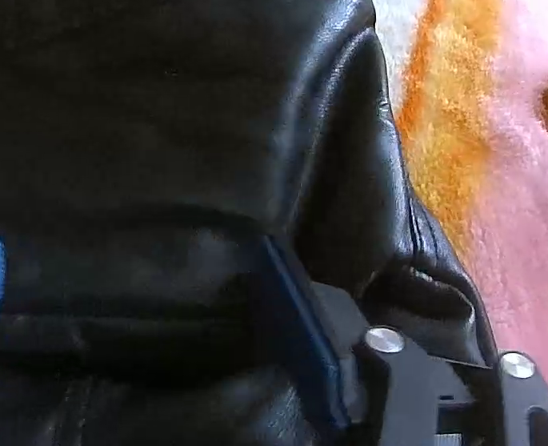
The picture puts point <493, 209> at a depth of 15 cm.
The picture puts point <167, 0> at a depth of 15 cm.
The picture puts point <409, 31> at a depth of 19 cm.
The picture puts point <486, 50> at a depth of 19 cm.
